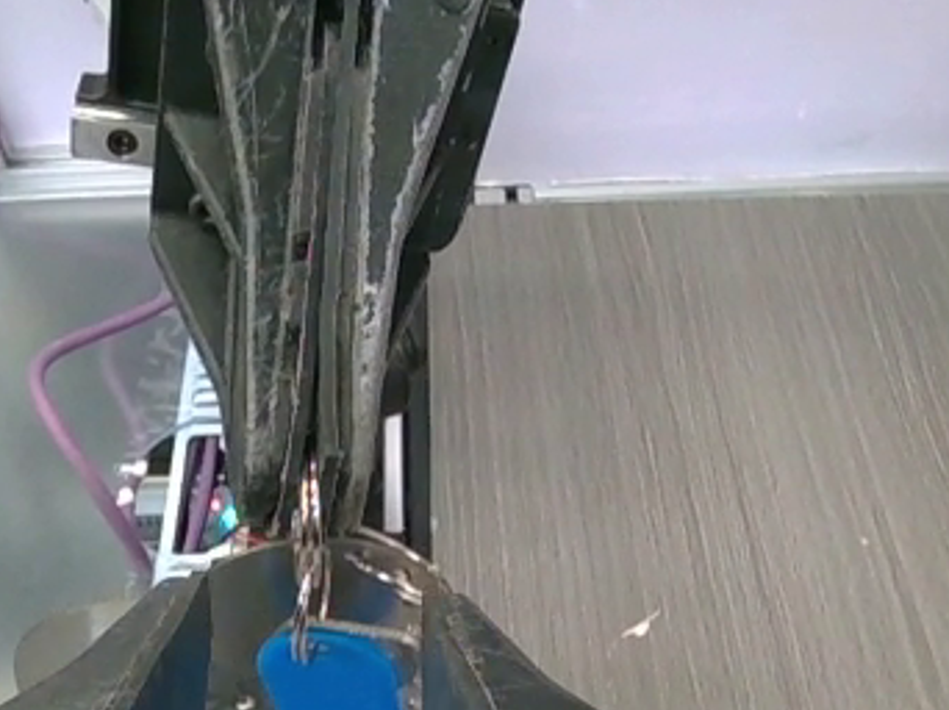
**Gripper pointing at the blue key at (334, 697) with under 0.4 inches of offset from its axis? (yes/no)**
no

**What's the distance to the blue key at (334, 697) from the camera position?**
6.7 inches

